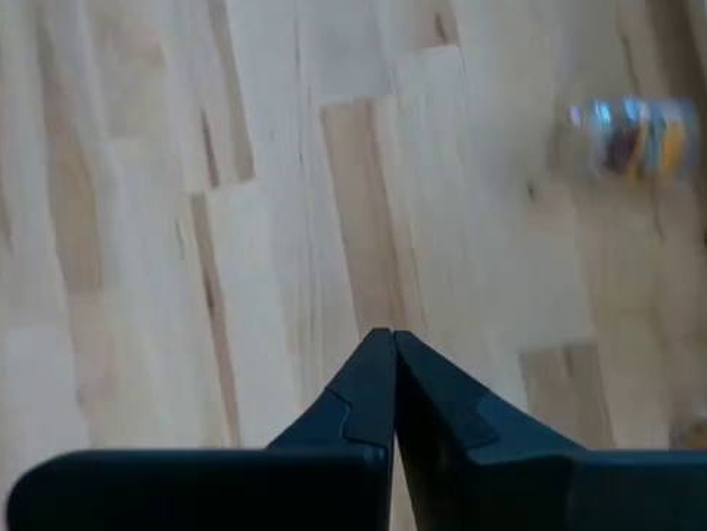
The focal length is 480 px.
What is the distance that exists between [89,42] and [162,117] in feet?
0.223

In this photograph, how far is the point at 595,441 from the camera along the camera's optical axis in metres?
0.268

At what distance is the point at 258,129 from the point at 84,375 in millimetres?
186

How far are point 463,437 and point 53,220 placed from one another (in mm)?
311

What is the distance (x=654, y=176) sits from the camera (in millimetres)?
265

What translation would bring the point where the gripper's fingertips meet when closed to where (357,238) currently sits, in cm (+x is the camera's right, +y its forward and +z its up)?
(-0.7, 16.9, 3.5)

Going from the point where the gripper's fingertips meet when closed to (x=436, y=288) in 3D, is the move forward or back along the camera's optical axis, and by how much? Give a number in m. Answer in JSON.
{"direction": "forward", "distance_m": 0.165}

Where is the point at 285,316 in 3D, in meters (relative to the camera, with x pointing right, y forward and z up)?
(-0.040, 0.281, -0.030)

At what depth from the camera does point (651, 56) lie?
0.868 feet

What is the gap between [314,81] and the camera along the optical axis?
28.0 centimetres

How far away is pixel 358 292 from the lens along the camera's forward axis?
278 mm

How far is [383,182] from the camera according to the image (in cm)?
27.7

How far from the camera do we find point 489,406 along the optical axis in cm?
6.9

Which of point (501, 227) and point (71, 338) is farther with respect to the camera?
point (71, 338)

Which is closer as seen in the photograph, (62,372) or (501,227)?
(501,227)

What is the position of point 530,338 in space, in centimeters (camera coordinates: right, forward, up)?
(10.1, 27.1, -4.1)

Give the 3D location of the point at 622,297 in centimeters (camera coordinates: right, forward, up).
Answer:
(15.0, 26.7, -1.8)

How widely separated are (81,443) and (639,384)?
333mm

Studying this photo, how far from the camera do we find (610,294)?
267mm

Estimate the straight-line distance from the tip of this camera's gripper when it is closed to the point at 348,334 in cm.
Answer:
17.1

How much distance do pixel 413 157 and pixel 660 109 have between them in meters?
0.138

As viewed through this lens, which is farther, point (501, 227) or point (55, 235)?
point (55, 235)

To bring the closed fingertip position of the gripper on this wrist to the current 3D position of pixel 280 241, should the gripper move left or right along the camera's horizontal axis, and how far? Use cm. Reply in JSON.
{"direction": "left", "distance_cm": 5.2}

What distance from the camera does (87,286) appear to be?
0.291 metres

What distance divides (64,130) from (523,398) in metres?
0.320
